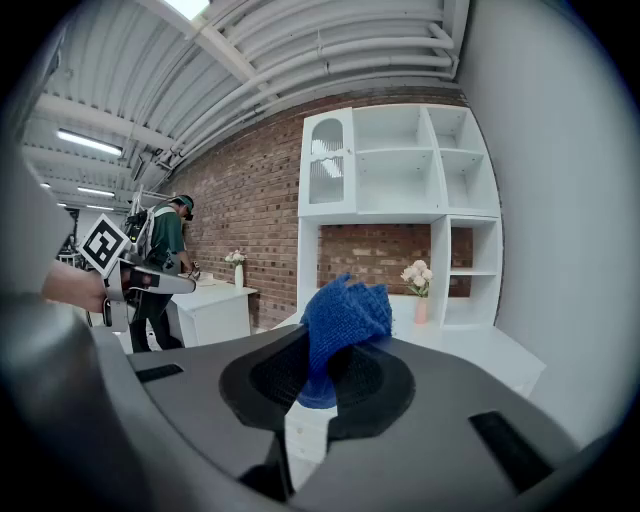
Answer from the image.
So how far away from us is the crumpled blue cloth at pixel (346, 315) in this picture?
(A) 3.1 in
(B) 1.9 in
A
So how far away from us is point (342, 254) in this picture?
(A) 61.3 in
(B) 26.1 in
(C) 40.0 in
C
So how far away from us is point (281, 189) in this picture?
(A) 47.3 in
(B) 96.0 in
A
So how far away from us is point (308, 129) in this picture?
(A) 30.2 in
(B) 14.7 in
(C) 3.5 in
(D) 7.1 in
A
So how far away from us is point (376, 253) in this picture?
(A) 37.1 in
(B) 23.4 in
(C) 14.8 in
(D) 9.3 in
A
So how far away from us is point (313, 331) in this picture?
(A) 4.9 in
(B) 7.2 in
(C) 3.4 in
C
